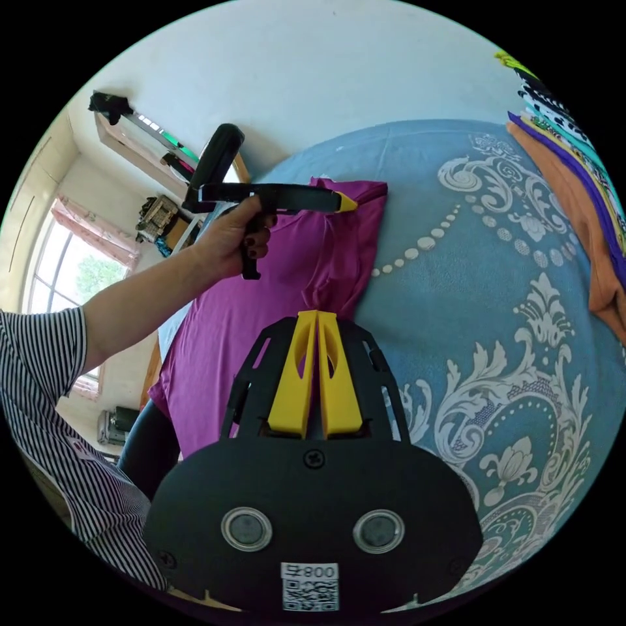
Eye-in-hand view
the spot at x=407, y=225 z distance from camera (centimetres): 29
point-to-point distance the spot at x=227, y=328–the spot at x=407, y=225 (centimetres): 50
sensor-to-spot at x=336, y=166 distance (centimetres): 52
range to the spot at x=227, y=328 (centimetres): 48
